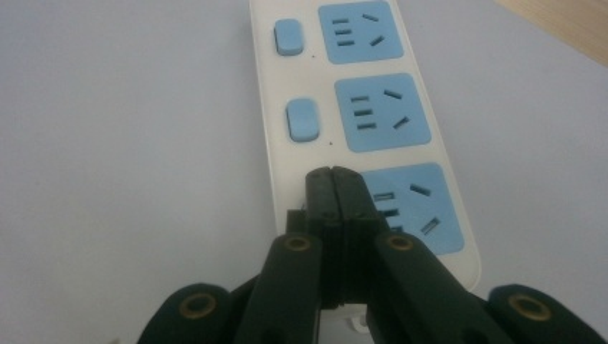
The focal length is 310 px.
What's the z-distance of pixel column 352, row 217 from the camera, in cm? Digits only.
7.9
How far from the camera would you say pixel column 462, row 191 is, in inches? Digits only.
5.9
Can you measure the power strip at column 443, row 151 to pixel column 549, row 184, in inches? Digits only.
2.9
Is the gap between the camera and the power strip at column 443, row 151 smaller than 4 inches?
Nope.
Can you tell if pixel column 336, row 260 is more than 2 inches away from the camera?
Yep.
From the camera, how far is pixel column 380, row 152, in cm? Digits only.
12.3
